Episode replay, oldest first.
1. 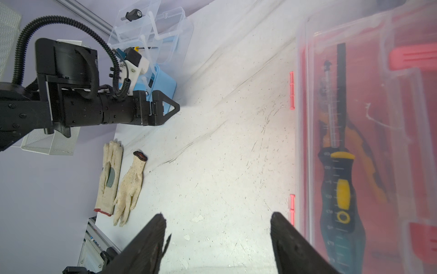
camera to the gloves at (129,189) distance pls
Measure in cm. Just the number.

48.4

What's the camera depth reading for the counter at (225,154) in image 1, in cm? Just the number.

32.5

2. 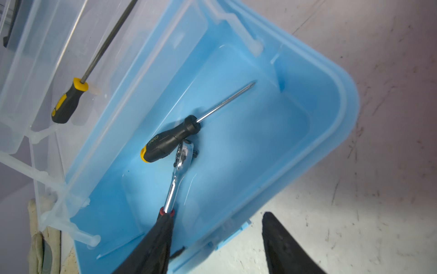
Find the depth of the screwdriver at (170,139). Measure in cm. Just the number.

18.4

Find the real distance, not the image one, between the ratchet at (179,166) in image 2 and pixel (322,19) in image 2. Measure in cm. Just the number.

20.0

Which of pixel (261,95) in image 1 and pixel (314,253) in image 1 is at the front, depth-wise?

pixel (314,253) in image 1

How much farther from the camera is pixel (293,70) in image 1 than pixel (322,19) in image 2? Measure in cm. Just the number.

13.8

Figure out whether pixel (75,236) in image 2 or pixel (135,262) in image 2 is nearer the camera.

pixel (135,262) in image 2

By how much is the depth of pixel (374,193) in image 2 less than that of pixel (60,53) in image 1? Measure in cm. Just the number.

9.6

